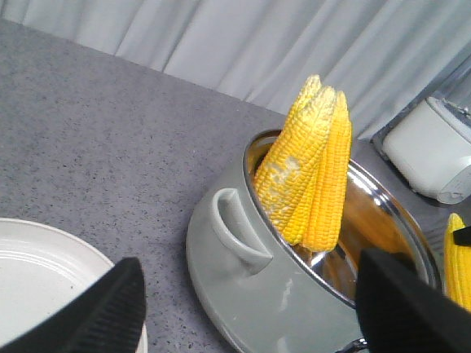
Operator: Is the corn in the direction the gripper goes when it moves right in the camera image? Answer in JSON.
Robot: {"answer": "yes"}
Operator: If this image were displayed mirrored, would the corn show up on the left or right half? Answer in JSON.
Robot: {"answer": "left"}
